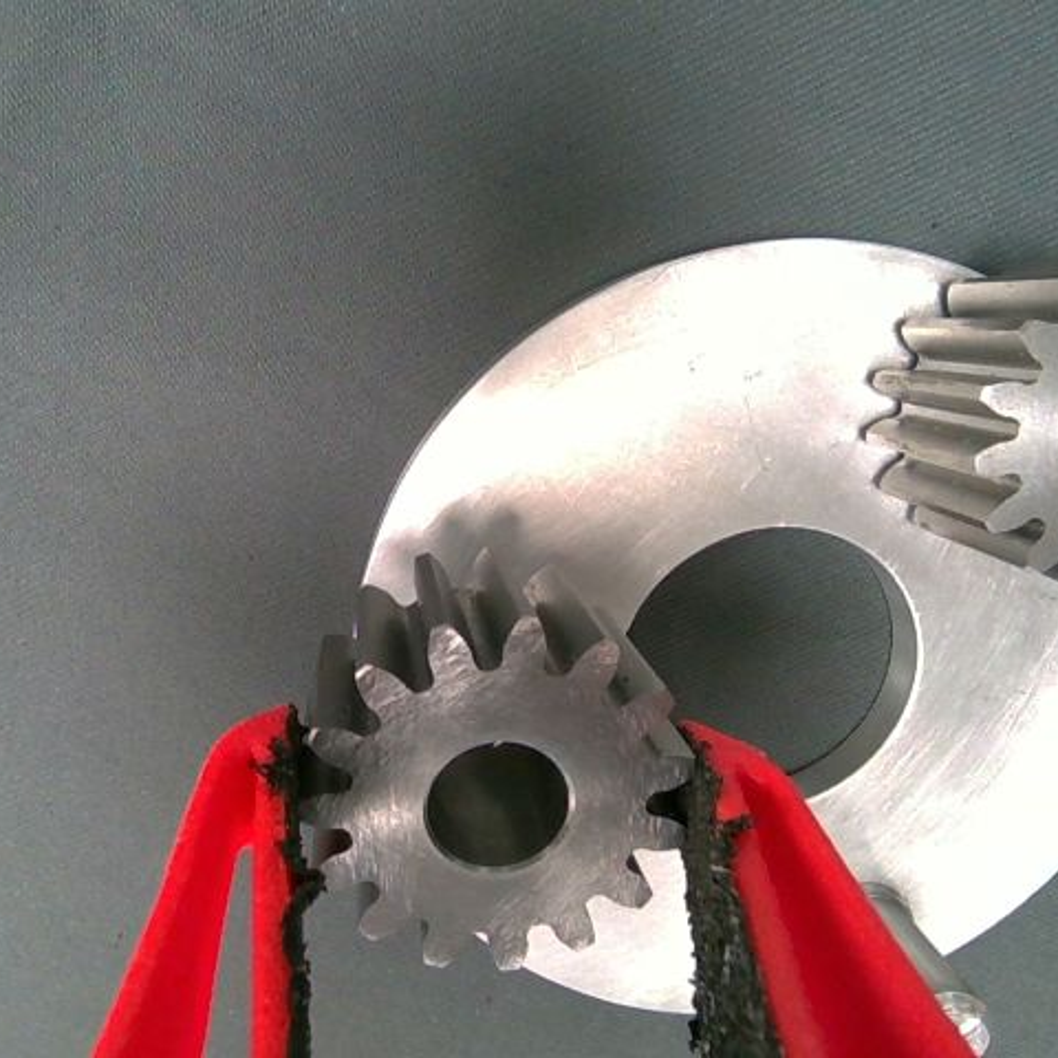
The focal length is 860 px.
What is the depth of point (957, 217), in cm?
13.0
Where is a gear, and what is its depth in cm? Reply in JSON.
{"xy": [1006, 422], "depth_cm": 10.7}
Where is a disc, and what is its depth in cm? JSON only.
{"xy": [675, 441], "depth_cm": 13.1}
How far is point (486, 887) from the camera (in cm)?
9.0
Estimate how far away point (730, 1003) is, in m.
0.074
